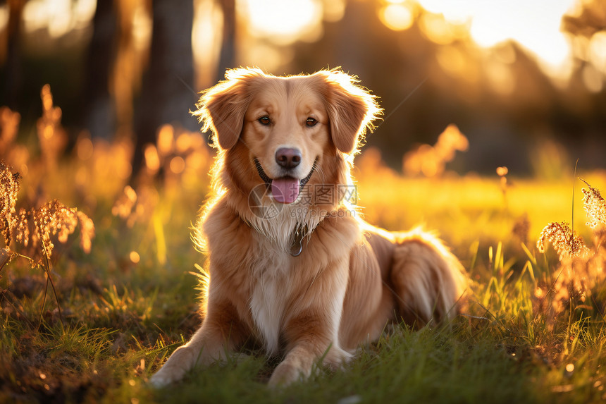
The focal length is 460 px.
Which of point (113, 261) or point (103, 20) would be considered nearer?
point (113, 261)

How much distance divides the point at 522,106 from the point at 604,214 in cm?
1650

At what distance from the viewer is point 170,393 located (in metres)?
2.19

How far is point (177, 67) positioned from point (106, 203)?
7.75 ft

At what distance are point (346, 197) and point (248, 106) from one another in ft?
3.08

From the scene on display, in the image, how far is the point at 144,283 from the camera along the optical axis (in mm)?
4312

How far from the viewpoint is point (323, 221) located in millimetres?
3236

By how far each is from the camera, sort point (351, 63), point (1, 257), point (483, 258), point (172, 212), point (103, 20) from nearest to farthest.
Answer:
point (1, 257) < point (483, 258) < point (172, 212) < point (103, 20) < point (351, 63)

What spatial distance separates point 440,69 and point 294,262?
19.0 meters

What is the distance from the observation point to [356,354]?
2.89 m

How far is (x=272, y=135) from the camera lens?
306 centimetres

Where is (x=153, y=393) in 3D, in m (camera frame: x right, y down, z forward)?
(-0.69, 0.89, 2.16)

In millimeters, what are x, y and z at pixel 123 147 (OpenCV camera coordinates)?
(-2799, -858, 7242)

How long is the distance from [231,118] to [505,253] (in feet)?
12.2

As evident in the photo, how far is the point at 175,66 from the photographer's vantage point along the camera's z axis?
7.15m

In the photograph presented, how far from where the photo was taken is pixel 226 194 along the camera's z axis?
3279mm

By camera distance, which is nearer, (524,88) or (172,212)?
(172,212)

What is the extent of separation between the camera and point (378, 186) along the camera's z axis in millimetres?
8891

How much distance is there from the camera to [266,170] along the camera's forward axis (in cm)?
299

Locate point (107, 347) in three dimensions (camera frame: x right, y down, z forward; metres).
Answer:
(-1.23, 0.91, 2.91)

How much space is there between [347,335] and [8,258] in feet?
7.91

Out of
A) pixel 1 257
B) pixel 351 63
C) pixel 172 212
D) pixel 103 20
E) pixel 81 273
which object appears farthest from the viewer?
pixel 351 63

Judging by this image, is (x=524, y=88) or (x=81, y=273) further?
(x=524, y=88)
